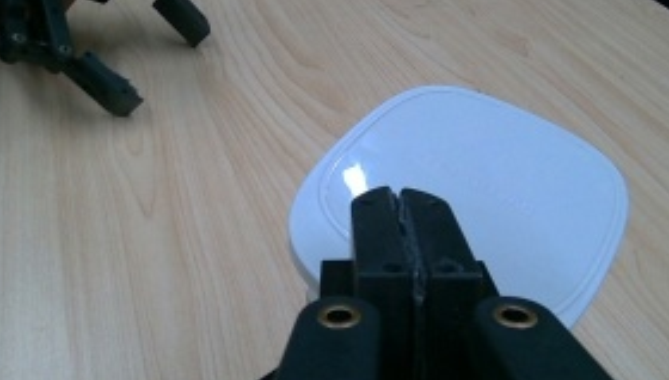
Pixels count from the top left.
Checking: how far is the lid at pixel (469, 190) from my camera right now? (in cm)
12.4 cm.

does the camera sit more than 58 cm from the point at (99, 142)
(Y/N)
N.

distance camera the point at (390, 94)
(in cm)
35.4 cm.

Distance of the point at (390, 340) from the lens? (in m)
0.079 m.

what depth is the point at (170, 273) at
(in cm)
24.7 cm.

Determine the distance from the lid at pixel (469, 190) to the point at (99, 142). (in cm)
25.2 cm.

